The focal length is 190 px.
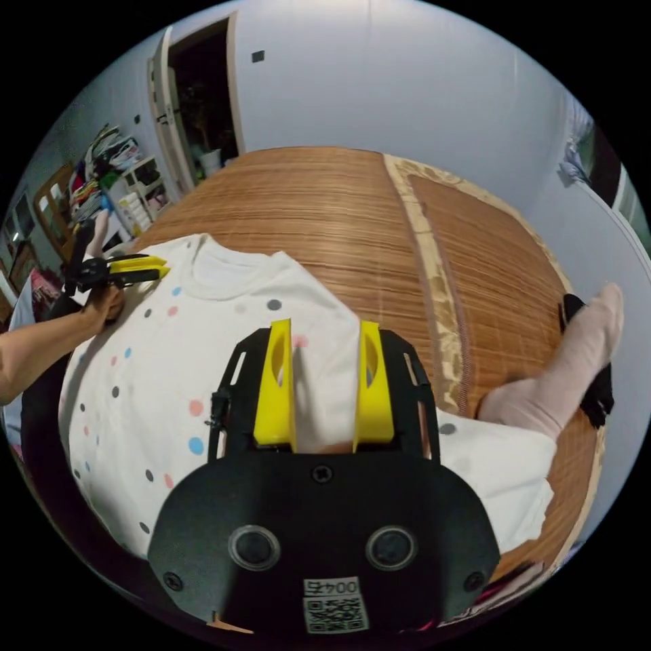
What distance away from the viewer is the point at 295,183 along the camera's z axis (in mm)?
549

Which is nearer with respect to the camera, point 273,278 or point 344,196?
point 273,278

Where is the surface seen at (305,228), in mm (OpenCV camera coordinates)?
(-52, -234, 399)

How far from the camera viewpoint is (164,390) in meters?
0.22

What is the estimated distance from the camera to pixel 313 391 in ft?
0.75

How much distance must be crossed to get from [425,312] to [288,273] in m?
0.24

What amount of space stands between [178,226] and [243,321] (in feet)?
1.59

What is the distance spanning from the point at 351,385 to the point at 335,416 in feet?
0.14

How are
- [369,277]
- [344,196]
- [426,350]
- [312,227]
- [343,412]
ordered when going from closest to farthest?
1. [343,412]
2. [426,350]
3. [369,277]
4. [312,227]
5. [344,196]

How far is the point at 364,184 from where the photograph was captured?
550 millimetres

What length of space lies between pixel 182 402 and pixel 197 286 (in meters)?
0.22

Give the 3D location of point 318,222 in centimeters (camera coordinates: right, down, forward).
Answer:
(-2.3, -25.6, 41.2)

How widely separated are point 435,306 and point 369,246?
0.595 ft

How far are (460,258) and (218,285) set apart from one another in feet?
1.75

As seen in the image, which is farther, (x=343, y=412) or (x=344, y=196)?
(x=344, y=196)

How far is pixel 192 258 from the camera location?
35.0 centimetres

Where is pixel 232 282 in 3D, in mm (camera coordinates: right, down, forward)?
(-175, -88, 317)

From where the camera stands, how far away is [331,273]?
0.33 m

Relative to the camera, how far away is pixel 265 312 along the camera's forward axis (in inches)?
11.24

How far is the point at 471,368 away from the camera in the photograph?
9.85 inches

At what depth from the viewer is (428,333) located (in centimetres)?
27.6

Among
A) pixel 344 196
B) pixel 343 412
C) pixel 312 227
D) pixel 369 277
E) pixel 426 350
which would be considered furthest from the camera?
pixel 344 196

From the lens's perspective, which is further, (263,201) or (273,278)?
(263,201)
